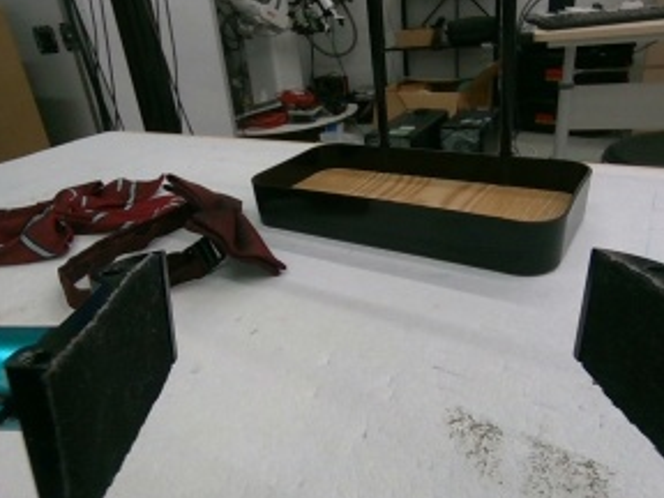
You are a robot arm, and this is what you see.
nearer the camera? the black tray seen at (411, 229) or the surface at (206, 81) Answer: black tray seen at (411, 229)
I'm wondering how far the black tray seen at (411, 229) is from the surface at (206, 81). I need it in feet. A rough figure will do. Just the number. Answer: 8
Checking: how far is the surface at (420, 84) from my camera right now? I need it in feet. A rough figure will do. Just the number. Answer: 9
